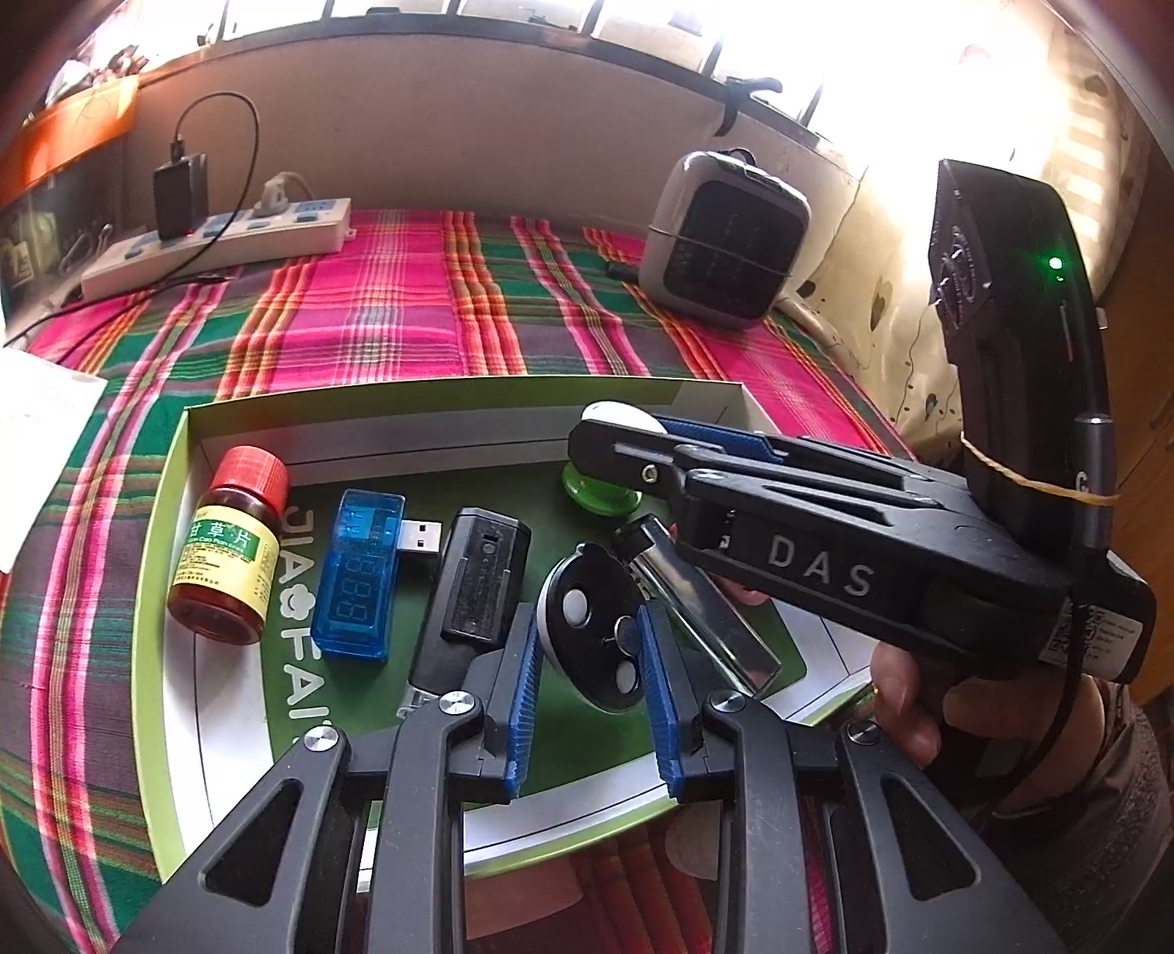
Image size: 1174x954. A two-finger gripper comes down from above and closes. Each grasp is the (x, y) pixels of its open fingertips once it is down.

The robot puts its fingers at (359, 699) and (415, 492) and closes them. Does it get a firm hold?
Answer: Yes

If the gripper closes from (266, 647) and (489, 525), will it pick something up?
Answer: No

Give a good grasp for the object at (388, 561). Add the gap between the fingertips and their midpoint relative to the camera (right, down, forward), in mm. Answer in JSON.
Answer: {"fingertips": [[355, 693], [400, 492]], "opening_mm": 74, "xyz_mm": [-66, 26, 130]}

